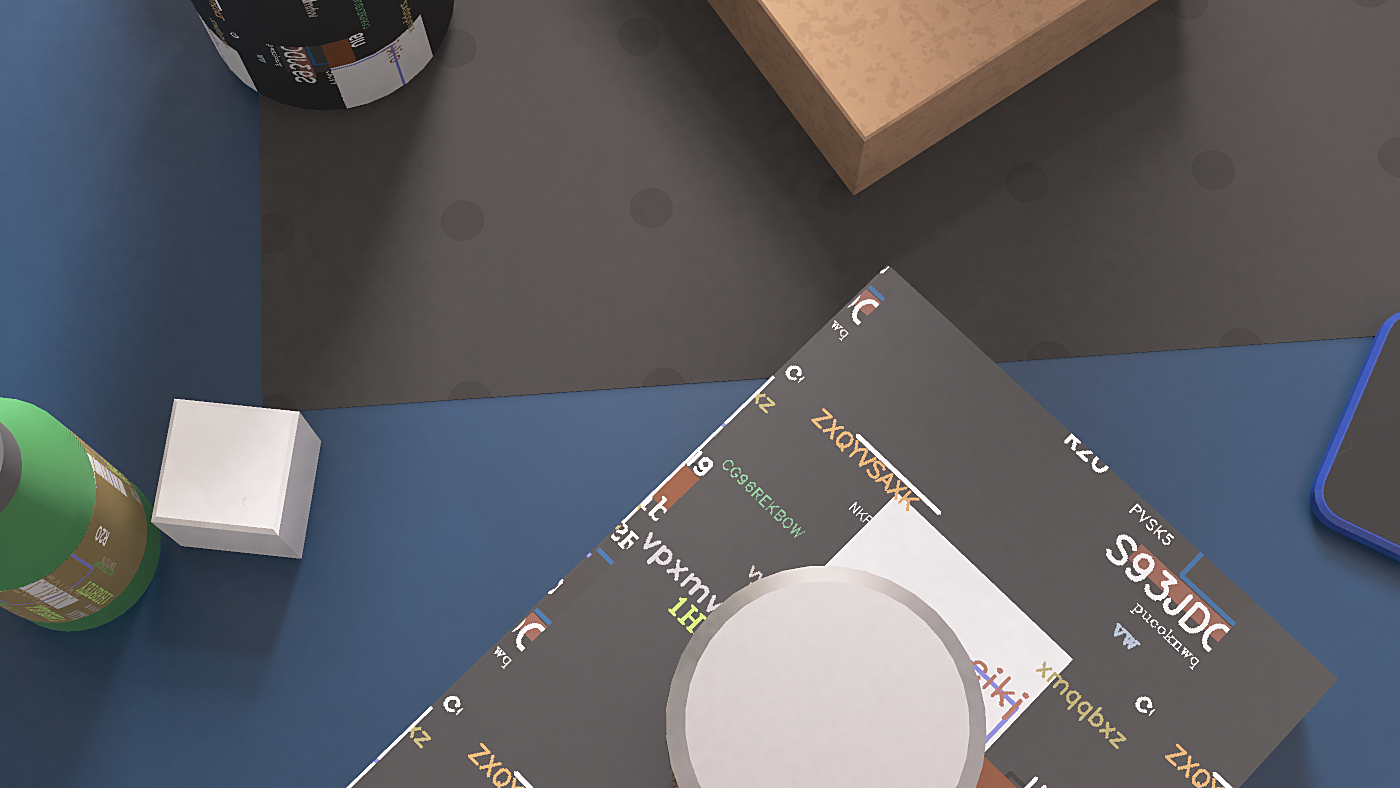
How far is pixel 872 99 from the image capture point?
55.4 cm

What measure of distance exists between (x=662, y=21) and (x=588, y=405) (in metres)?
0.125

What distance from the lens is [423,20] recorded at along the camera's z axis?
575 mm

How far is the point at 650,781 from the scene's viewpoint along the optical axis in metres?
0.517

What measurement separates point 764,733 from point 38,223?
30.9cm

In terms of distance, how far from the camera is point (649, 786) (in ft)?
1.696

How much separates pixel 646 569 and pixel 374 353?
4.34 inches

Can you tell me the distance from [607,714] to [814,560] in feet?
0.228

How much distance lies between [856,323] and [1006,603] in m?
0.088

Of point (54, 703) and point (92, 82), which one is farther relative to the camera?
point (92, 82)

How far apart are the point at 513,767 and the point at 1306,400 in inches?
9.93

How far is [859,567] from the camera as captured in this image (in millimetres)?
533

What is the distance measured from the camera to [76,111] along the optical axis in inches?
23.61

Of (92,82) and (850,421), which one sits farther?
(92,82)

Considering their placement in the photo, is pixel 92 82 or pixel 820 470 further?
pixel 92 82

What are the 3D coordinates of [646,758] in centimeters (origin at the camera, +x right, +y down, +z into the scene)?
(-1.4, 9.6, 51.9)

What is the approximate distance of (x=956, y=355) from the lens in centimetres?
55.0

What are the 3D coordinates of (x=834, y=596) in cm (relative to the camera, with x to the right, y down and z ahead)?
(2.8, 4.2, 40.7)

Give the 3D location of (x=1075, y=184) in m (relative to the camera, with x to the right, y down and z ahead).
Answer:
(0.113, -0.063, 0.592)

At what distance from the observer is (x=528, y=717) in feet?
1.712

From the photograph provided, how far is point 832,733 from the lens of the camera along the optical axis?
0.400m
